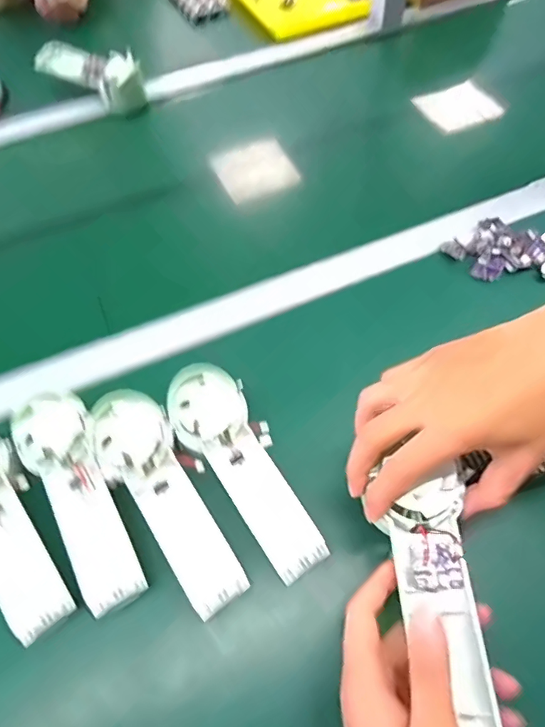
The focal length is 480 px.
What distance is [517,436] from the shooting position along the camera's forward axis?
0.883 feet

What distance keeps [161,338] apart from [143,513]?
174 mm

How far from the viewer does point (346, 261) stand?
1.778 feet

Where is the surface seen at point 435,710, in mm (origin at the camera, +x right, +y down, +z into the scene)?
(80, 171, 234)

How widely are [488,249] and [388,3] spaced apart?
492 millimetres

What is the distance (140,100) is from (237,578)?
64.7cm

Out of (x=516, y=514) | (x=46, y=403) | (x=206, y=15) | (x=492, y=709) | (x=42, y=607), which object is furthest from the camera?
(x=206, y=15)

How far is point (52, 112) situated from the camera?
69.9cm

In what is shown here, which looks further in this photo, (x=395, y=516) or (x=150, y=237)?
(x=150, y=237)

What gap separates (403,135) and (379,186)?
99mm

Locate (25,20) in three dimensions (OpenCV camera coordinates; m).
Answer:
(-0.451, -0.626, 0.869)

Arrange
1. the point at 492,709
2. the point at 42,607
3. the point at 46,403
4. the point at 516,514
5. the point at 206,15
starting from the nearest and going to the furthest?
the point at 492,709
the point at 42,607
the point at 46,403
the point at 516,514
the point at 206,15

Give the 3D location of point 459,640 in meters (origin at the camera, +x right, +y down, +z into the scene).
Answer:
(0.107, 0.159, 0.273)

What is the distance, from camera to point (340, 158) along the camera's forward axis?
88.8 centimetres

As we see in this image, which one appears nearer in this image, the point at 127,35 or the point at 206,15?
the point at 206,15

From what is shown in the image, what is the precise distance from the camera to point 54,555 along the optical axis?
14.39 inches

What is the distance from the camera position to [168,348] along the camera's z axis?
46.5 centimetres

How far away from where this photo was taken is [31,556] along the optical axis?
366 millimetres

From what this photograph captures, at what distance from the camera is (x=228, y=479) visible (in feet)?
1.25

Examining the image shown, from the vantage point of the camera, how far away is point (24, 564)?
1.187 ft

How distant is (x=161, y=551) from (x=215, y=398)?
0.12 metres

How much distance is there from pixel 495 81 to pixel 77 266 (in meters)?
0.81

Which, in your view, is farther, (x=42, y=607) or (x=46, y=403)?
(x=46, y=403)
